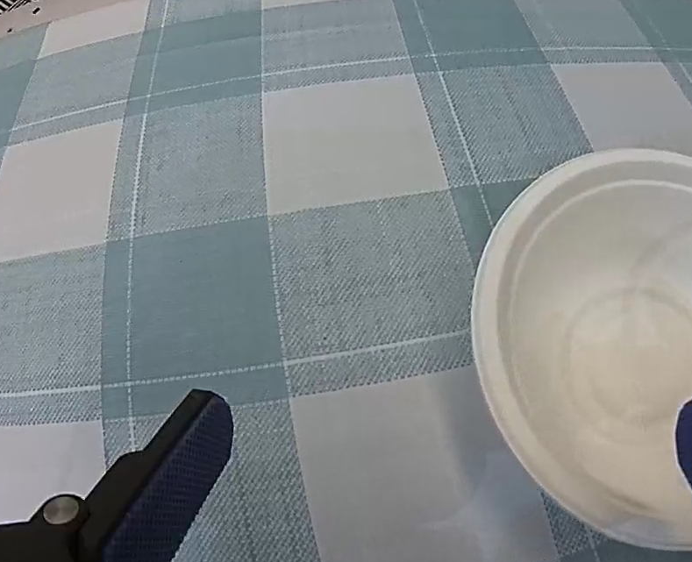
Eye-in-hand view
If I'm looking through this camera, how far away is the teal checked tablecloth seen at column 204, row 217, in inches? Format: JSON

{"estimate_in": 10.1}

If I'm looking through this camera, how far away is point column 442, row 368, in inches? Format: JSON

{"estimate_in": 8.6}

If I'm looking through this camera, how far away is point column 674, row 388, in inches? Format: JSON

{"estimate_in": 8.1}

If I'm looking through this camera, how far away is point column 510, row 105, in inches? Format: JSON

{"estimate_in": 11.1}

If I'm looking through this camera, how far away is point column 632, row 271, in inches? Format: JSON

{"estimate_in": 9.0}

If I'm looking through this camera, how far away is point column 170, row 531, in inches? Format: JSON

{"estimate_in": 3.5}

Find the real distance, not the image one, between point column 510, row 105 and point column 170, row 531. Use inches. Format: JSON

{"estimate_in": 10.8}

